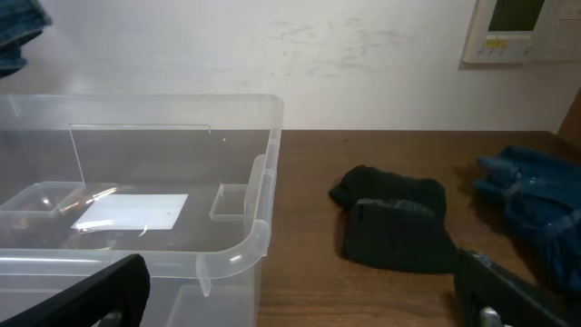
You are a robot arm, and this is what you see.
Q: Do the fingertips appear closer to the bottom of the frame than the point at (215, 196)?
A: yes
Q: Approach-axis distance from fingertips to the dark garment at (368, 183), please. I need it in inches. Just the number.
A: 10.7
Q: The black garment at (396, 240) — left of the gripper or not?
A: no
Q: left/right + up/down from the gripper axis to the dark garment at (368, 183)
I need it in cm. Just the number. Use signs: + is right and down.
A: +10.4, +11.5
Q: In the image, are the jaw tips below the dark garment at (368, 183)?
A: yes
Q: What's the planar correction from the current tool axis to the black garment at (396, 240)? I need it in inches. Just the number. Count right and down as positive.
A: +4.4, +5.1
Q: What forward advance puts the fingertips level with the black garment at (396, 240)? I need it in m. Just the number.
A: 0.174
